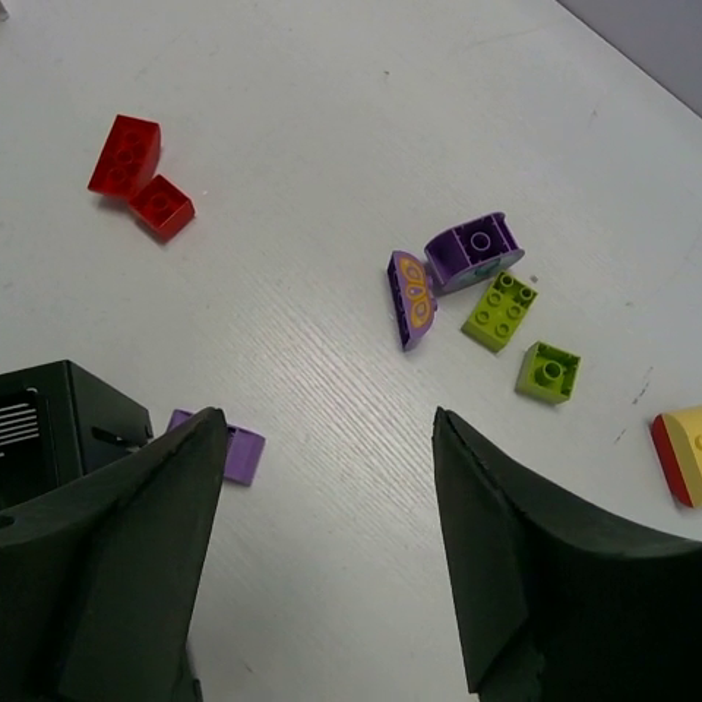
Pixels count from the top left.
Q1. Between the claim that the yellow lego seen at x=701, y=438 is further left than the lime green brick seen at x=506, y=300 and the claim that the lime green brick seen at x=506, y=300 is further left than the yellow lego seen at x=701, y=438, which is mistaken, the first claim or the second claim?
A1. the first claim

Q2. To close the gap between the yellow lego seen at x=701, y=438 and the lime green brick seen at x=506, y=300 by moving only the lime green brick seen at x=506, y=300, which way should the arm slide it in the image, left or right?
A2. right

Q3. Rejecting the object shown higher in the frame, which of the red lego seen at x=126, y=167 or the lime green brick seen at x=506, y=300 would be chosen?
A3. the lime green brick

